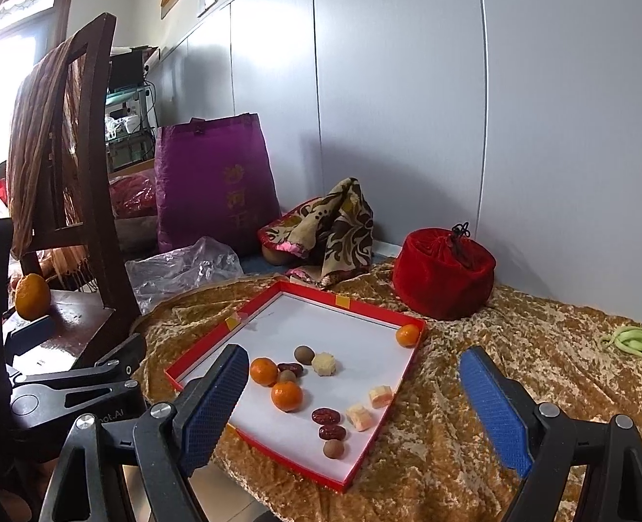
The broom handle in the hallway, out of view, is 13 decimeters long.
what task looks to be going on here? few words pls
sorting or picking up fruit and nuts
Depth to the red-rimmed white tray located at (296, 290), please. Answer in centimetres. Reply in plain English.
About 50.9 centimetres.
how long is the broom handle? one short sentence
The broom handle is 13 decimeters long.
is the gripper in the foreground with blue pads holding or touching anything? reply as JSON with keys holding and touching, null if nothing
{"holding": null, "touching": null}
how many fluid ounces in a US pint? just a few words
16 US fluid ounces
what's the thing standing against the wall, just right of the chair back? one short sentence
It's a purple bag.
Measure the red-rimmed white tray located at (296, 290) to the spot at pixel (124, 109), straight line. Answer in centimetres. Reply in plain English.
I get 133.2 centimetres.
